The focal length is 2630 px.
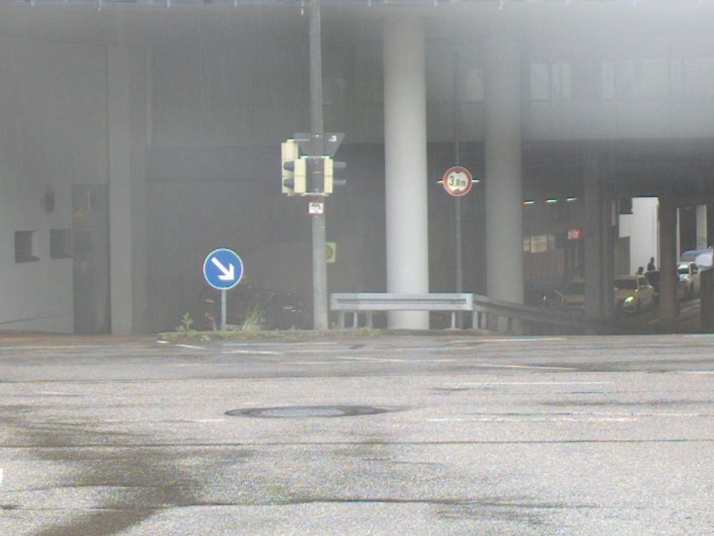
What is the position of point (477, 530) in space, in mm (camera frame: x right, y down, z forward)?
(551, 1190, 12070)

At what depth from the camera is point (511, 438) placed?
1720cm

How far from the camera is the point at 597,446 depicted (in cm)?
1660

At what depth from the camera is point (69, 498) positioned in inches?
539

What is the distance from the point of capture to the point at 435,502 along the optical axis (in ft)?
44.3

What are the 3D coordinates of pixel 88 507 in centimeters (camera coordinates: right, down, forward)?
(-137, 121, 1344)

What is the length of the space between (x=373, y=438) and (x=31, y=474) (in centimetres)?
303

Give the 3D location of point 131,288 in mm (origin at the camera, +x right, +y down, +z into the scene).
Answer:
(-5151, 466, 60051)

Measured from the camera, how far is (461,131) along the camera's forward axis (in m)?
58.7

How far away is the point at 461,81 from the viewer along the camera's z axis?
58627 millimetres

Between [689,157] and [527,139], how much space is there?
1142cm

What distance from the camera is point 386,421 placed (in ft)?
61.7

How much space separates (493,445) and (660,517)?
410 cm

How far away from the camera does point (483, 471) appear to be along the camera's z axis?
584 inches

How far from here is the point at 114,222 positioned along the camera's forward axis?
194 feet

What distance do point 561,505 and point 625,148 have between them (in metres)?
54.3

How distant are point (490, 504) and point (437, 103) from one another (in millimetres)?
37285
